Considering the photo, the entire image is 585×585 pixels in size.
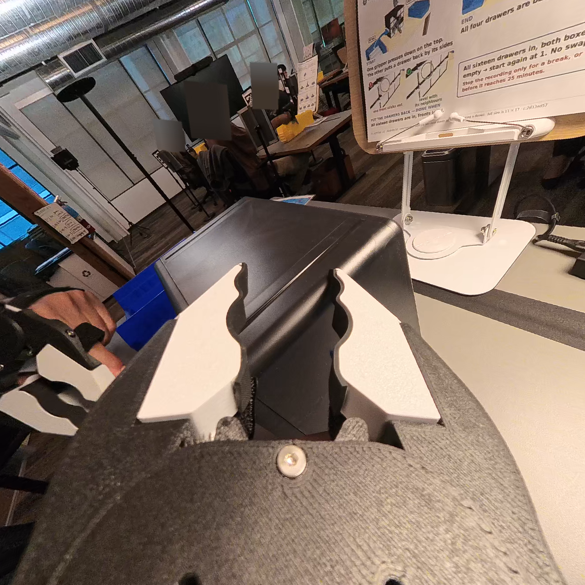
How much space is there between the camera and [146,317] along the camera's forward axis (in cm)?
52.9

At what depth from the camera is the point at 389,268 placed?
0.18 meters

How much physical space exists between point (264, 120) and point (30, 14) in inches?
143.50

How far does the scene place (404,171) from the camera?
426 millimetres

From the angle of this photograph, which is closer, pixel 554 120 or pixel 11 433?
pixel 554 120

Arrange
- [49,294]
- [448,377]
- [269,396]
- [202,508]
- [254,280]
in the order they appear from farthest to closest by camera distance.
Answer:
1. [49,294]
2. [254,280]
3. [269,396]
4. [448,377]
5. [202,508]

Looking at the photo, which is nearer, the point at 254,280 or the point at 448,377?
the point at 448,377

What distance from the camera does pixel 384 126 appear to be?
39.4 cm

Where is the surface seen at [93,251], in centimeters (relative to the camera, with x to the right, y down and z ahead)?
(-198.7, -40.9, 245.0)

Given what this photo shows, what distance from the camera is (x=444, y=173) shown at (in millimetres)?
1687

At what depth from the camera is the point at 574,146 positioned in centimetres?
137.8

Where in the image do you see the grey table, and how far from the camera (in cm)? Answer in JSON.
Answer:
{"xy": [506, 395], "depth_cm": 24.9}

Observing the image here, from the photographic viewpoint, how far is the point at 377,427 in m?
0.07

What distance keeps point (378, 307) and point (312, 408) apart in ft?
0.38

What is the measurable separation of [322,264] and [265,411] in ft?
0.34

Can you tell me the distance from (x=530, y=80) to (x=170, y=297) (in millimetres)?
423

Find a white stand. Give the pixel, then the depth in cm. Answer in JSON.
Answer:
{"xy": [459, 253], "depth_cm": 38.8}

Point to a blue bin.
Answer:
[142,304]

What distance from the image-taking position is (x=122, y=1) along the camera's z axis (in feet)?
12.00

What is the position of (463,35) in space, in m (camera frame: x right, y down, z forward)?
(0.188, -0.282, 0.270)
